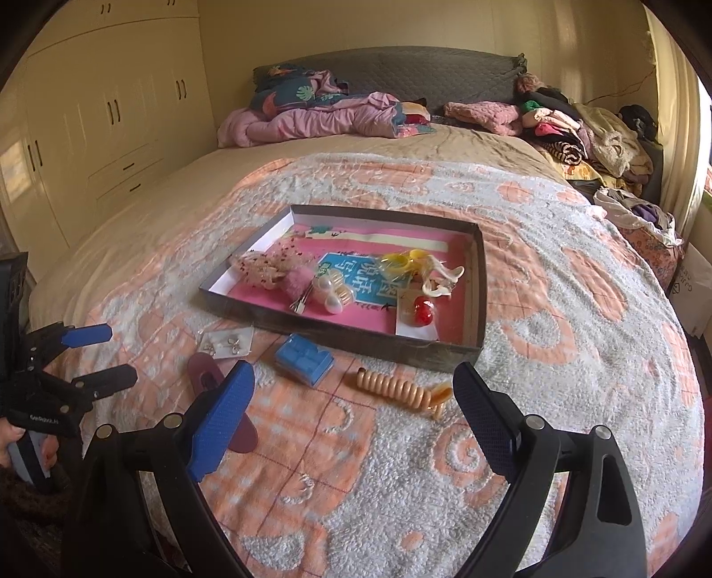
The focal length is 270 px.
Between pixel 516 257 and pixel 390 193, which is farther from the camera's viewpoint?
pixel 390 193

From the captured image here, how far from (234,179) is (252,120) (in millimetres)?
830

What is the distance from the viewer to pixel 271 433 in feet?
0.646

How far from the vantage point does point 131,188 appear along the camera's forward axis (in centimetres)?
160.1

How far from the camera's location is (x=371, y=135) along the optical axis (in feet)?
3.657

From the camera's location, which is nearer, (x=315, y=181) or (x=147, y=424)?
(x=147, y=424)

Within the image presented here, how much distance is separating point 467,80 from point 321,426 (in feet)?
6.863

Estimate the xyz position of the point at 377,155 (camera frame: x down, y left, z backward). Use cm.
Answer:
(-41.4, -7.3, -75.8)

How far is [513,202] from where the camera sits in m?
0.493

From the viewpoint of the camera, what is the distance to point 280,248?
0.354 meters

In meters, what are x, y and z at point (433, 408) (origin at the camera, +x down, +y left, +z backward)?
(0.094, -0.065, -0.200)

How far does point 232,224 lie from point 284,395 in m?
0.394

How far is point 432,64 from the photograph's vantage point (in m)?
1.349

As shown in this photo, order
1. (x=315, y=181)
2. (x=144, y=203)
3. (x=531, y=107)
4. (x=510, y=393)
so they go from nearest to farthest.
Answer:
(x=510, y=393)
(x=315, y=181)
(x=144, y=203)
(x=531, y=107)

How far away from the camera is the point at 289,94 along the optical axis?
115.8 cm

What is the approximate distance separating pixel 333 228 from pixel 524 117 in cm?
156.0

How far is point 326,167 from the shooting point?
2.296 feet
